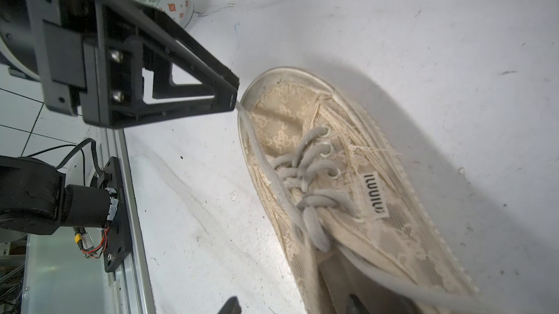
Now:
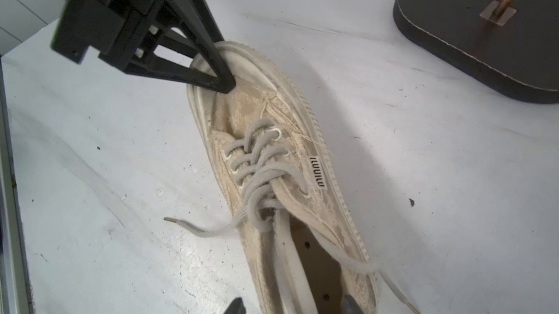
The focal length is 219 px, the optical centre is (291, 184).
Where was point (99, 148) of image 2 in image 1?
[182, 157]
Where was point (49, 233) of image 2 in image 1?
[157, 239]
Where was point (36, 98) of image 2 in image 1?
hidden
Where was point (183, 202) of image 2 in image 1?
[256, 205]
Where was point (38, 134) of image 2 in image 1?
[142, 152]
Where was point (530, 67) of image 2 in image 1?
out of view
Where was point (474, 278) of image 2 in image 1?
out of view
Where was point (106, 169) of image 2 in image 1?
[189, 177]
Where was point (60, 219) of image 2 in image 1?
[163, 227]
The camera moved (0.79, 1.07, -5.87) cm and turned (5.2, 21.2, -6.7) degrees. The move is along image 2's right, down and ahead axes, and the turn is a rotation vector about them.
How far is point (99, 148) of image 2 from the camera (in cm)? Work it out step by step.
In image 1: (182, 157)
Lens distortion: small
Without the rotation = (182, 157) rotated by (-5.2, -21.2, 6.7) degrees = (58, 150)
Shift in x = 58 - 99 = -41 px
Pixels from centre = 58 - 291 = -233 px
Depth = (focal length * move right - pixels from centre * move ahead) / shift = (219 * 0.79 - (-233) * (-5.87)) / (-41) = (173.01 - 1367.71) / (-41) = -1194.7 / (-41) = 29.1 cm
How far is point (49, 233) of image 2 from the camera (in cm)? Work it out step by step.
In image 1: (157, 239)
Lens distortion: small
Without the rotation = (157, 239) rotated by (-5.2, -21.2, 6.7) degrees = (-15, 259)
Shift in x = -15 - 49 = -64 px
Pixels from centre = -15 - 291 = -306 px
Depth = (focal length * move right - pixels from centre * move ahead) / shift = (219 * 0.79 - (-306) * (-5.87)) / (-64) = (173.01 - 1796.22) / (-64) = -1623.21 / (-64) = 25.4 cm
